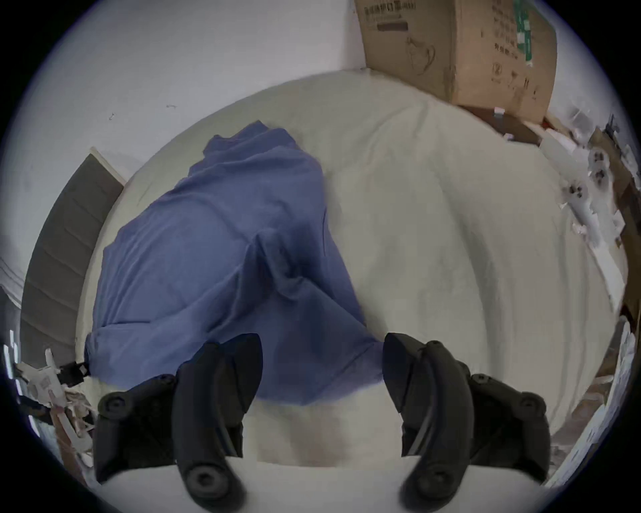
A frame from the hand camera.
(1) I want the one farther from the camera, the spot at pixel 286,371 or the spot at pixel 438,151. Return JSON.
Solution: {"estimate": "spot at pixel 438,151"}
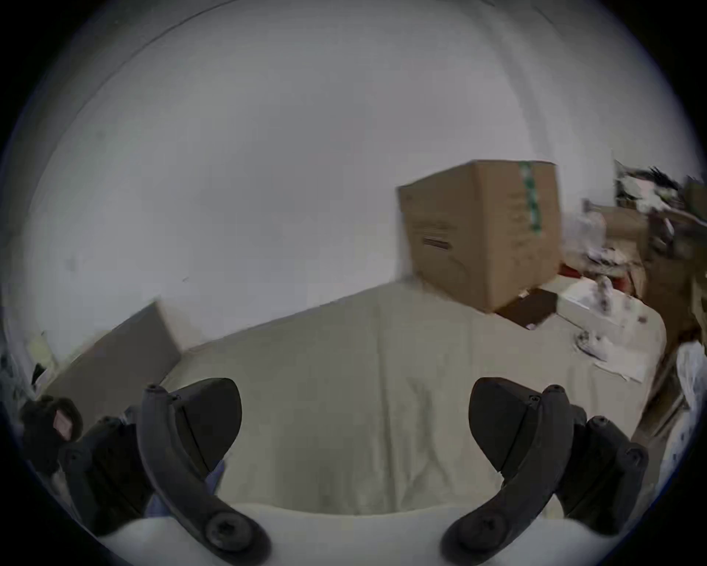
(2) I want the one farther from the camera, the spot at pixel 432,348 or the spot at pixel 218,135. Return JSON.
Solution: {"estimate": "spot at pixel 218,135"}
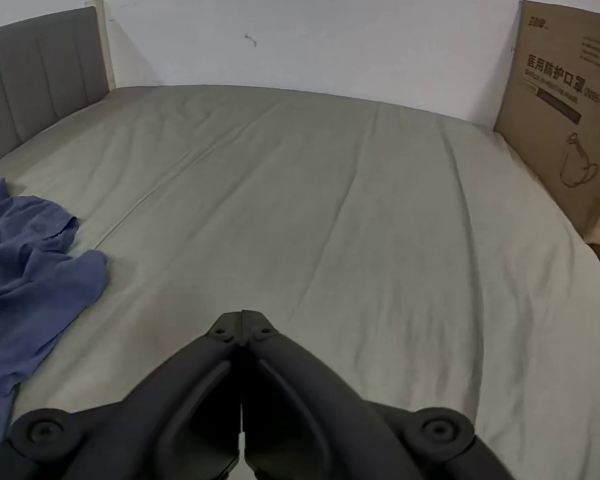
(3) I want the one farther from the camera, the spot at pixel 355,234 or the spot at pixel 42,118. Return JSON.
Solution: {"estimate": "spot at pixel 42,118"}
